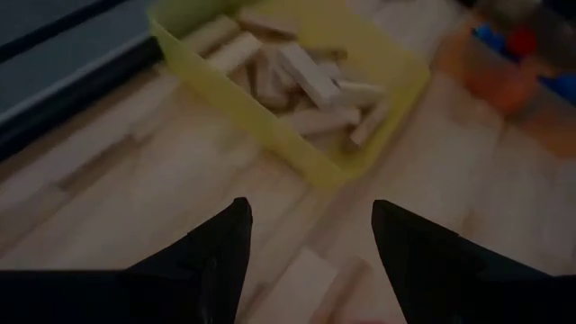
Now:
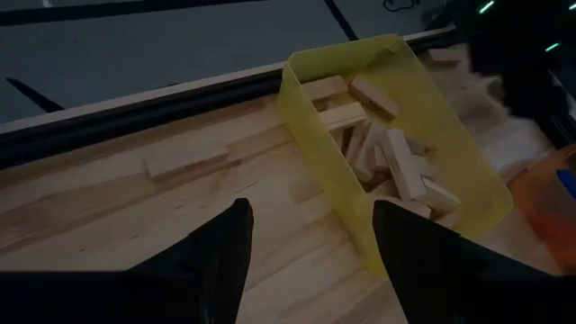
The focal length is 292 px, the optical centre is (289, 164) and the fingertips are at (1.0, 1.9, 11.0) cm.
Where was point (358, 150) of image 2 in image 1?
[265, 80]
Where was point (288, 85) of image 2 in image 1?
[167, 45]
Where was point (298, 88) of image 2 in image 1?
[177, 46]
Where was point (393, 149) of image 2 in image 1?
[294, 65]
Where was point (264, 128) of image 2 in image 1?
[165, 94]
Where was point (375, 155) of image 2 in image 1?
[281, 78]
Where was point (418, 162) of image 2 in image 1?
[327, 68]
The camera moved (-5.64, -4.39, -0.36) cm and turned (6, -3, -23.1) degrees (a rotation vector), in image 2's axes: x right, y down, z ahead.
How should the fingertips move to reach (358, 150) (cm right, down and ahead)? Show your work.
Same point in image 1: (265, 80)
Lens distortion: small
Without the rotation = (265, 80) rotated by (-6, 3, 23.1) degrees = (308, 112)
Parallax in x = 308 - 358 = -50 px
Pixels from centre = 308 - 289 = 19 px
Depth = (focal length · move right - pixels from centre · move ahead) / parallax = (292 · (-5.64) - 19 · (-0.36)) / (-50) = (-1646.88 - (-6.84)) / (-50) = -1640.04 / (-50) = 32.8 cm
Right of the camera = (x - centre x) · depth / focal length = (358 - 289) · 32.8 / 292 = 7.8 cm
Down from the camera = (y - centre y) · depth / focal length = (150 - 164) · 32.8 / 292 = -1.6 cm
Offset = (right, down, depth) - fingertips = (7.8, -1.6, 32.8) - (1.0, 1.9, 11.0) = (6.8, -3.5, 21.8) cm
Between the fingers? no
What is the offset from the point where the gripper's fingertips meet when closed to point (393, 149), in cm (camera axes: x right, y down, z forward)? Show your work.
Same point in image 1: (294, 65)
Lens distortion: small
Without the rotation = (294, 65) rotated by (-6, 3, 23.1) degrees = (340, 109)
Parallax in x = 340 - 393 = -53 px
Pixels from centre = 340 - 289 = 51 px
Depth = (focal length · move right - pixels from centre · move ahead) / parallax = (292 · (-5.64) - 51 · (-0.36)) / (-53) = (-1646.88 - (-18.36)) / (-53) = -1628.52 / (-53) = 30.7 cm
Right of the camera = (x - centre x) · depth / focal length = (393 - 289) · 30.7 / 292 = 10.9 cm
Down from the camera = (y - centre y) · depth / focal length = (149 - 164) · 30.7 / 292 = -1.6 cm
Offset = (right, down, depth) - fingertips = (10.9, -1.6, 30.7) - (1.0, 1.9, 11.0) = (9.9, -3.5, 19.7) cm
Between the fingers? no
